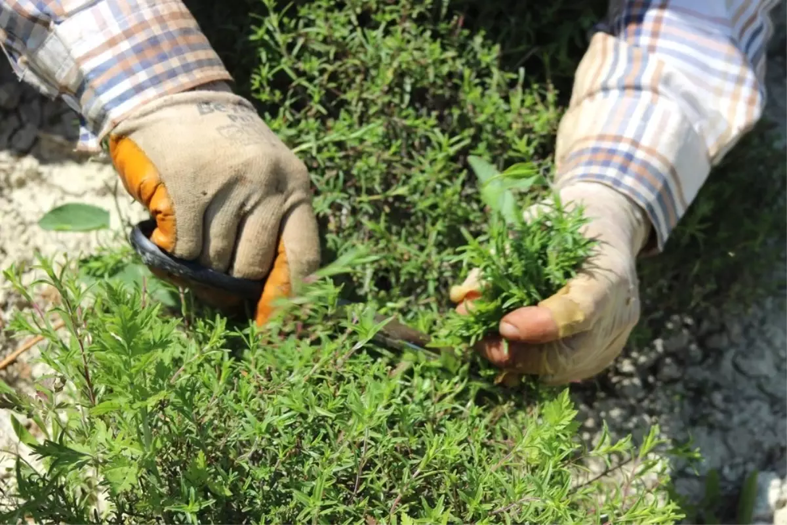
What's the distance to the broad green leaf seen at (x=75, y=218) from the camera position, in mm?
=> About 788 mm.
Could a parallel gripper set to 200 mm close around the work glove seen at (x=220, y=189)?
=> yes
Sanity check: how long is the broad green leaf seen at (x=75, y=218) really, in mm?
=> Around 50 mm, longest side.
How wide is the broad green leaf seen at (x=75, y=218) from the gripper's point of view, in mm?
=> 20 mm, roughly.
